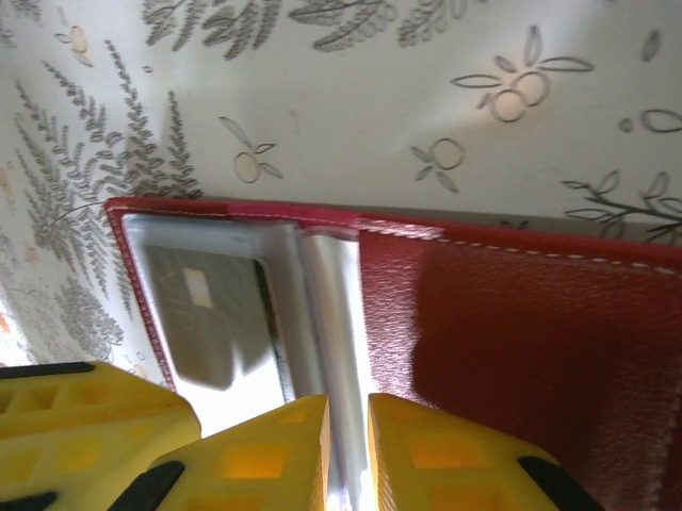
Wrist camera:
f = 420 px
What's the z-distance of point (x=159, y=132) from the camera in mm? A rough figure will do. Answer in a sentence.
Point (x=159, y=132) has a depth from the camera of 119 mm.

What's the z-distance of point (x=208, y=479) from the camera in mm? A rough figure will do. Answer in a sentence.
Point (x=208, y=479) has a depth from the camera of 59 mm.

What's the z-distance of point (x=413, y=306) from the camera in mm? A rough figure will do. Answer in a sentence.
Point (x=413, y=306) has a depth from the camera of 86 mm.

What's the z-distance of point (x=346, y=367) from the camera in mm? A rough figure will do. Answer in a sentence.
Point (x=346, y=367) has a depth from the camera of 104 mm.

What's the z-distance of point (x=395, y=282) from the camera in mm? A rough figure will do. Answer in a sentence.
Point (x=395, y=282) has a depth from the camera of 86 mm.

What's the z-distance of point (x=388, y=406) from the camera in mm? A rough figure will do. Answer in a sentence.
Point (x=388, y=406) has a depth from the camera of 82 mm.

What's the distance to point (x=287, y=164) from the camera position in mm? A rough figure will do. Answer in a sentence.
By my estimate, point (x=287, y=164) is 96 mm from the camera.

